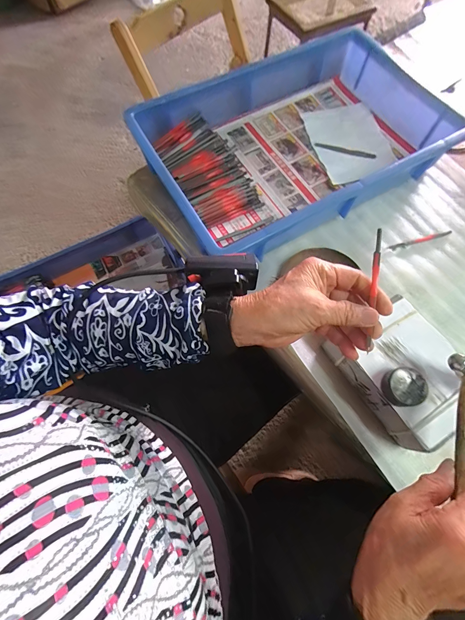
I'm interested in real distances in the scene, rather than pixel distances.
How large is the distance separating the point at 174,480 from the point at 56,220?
1.153 m

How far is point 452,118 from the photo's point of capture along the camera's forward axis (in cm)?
42.9

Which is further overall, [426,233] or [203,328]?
[426,233]

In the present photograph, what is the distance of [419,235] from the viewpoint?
434 millimetres

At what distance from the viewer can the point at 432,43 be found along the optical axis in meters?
0.634

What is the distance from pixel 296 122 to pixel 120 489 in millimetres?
584

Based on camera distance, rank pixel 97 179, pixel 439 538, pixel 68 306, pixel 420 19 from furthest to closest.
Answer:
pixel 97 179, pixel 420 19, pixel 68 306, pixel 439 538

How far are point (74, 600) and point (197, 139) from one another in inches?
20.83

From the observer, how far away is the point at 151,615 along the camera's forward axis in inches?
7.07

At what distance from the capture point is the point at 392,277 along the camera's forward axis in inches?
16.11

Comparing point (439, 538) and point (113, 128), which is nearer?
point (439, 538)

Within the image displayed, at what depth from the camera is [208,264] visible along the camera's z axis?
0.890 ft

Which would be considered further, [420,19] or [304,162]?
[420,19]

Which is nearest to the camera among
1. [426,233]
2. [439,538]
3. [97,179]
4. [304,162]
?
[439,538]

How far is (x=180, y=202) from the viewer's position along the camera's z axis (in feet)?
1.183

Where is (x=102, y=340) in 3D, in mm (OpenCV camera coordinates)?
(-120, 28, 276)

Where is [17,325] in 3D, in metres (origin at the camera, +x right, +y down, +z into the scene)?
(-0.174, 0.012, 0.243)

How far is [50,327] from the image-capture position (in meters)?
0.268

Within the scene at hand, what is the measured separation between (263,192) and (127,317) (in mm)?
307

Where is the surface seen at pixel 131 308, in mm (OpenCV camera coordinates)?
(-92, -1, 271)

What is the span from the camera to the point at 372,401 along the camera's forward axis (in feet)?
1.084

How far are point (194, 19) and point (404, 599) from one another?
3.405 ft

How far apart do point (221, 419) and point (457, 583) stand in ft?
0.941
